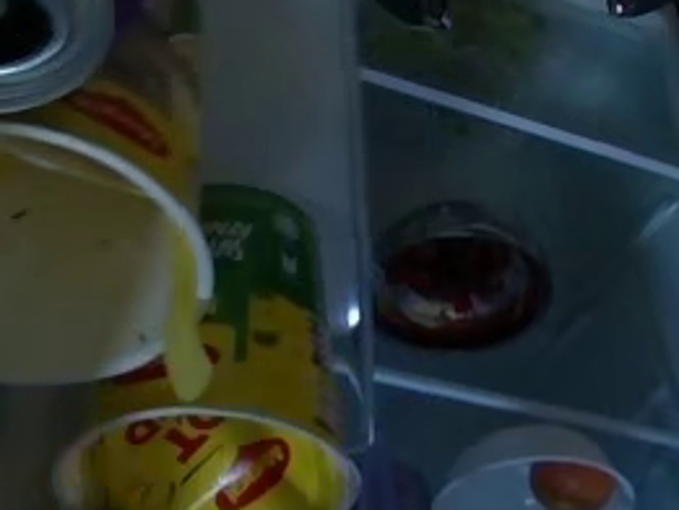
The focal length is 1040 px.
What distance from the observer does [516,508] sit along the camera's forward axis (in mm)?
801

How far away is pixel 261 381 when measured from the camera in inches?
12.04

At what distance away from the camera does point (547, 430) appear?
767 millimetres

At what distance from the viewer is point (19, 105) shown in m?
0.203
